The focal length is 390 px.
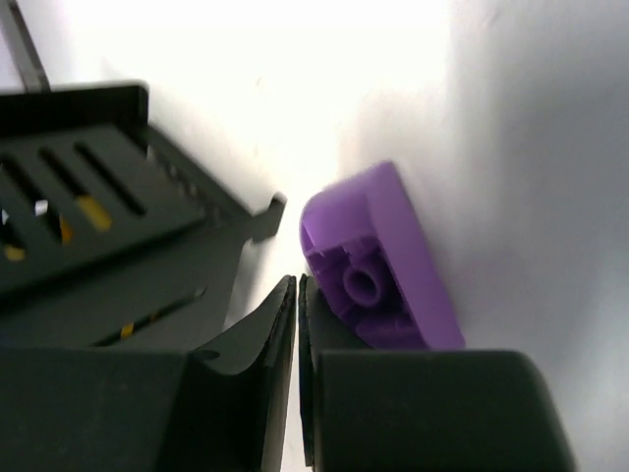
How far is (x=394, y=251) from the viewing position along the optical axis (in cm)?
10.9

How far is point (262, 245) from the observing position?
6.99 inches

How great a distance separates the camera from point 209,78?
0.16 metres

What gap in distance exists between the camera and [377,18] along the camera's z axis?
0.347 feet

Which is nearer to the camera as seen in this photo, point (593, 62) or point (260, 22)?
point (593, 62)

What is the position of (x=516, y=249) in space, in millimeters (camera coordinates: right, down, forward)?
(55, 2, 104)

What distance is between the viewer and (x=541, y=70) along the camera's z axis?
86mm

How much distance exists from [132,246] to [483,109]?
0.379 feet

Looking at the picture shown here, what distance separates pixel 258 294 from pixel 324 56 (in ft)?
0.38

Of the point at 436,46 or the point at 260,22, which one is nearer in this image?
the point at 436,46

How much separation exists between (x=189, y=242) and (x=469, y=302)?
9.2 cm

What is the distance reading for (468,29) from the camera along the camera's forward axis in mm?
93

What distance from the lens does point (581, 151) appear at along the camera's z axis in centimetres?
8.7

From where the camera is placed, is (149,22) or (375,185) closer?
(375,185)

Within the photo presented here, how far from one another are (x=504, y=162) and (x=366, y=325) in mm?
62

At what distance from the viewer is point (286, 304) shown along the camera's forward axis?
114mm

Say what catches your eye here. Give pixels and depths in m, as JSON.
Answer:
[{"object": "purple brick", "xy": [378, 260], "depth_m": 0.116}]

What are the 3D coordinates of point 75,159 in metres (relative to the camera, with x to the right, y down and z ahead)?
(-0.095, -0.033, 0.152)
